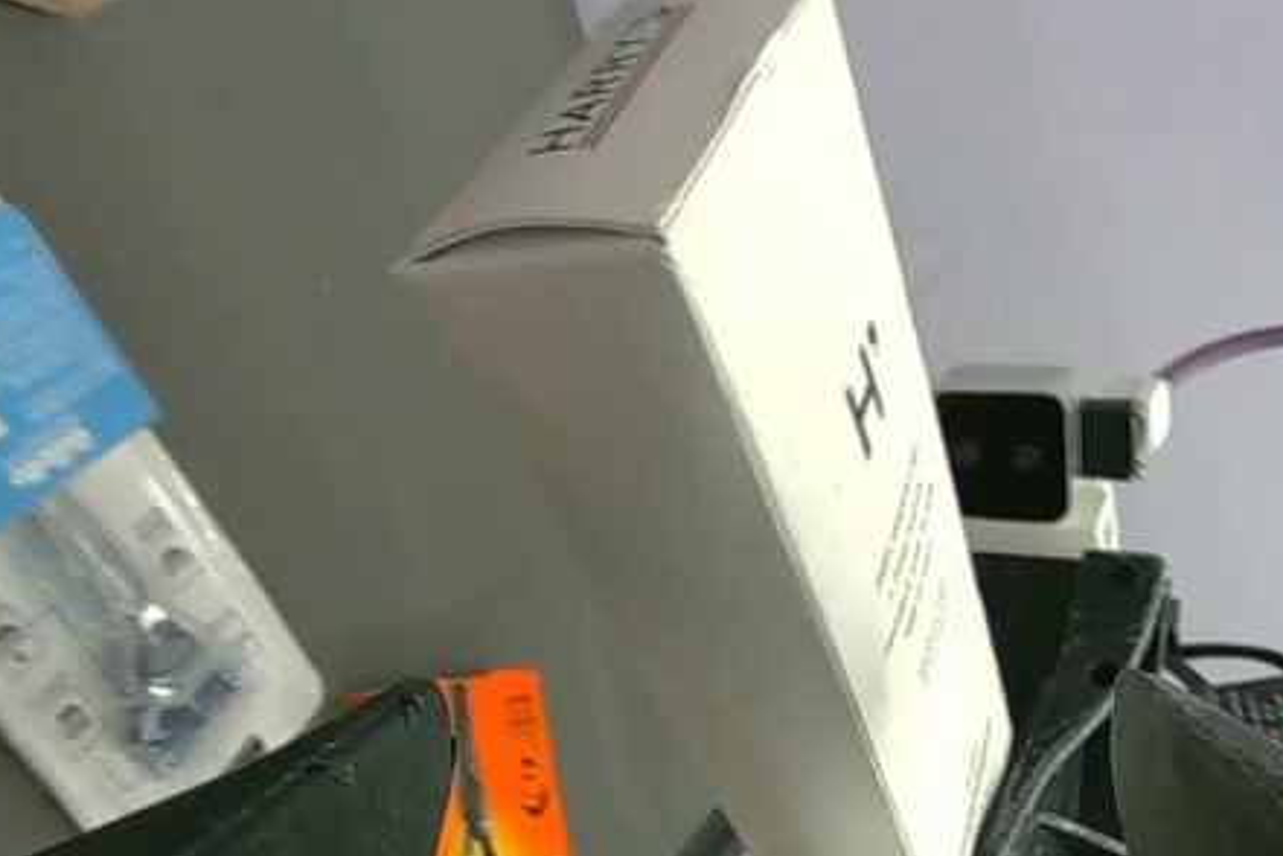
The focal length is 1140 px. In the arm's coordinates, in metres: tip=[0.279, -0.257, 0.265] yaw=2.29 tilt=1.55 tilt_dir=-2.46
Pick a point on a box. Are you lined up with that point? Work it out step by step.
Box: pixel (667, 278)
Where the gripper would land, going straight down: (775, 701)
Error right in the picture ≈ -0.061 m
Error up in the picture ≈ 0.008 m
Picture right, in the arm's axes = (cos(yaw), sin(yaw)) = (cos(2.29), sin(2.29)) = (-0.659, 0.752)
Picture up, in the arm's axes = (-sin(yaw), cos(yaw)) = (-0.752, -0.659)
Move = error right × picture right + error up × picture up = -0.061 × (-0.659, 0.752) + 0.008 × (-0.752, -0.659) = (0.034, -0.051) m
Target = tip + move = (0.279, -0.257) + (0.034, -0.051) = (0.313, -0.308) m
Distance to move = √(0.034² + (-0.051)²) = 0.061 m
Lined up (within 0.02 m)? 0.061 ≥ 0.02, so no
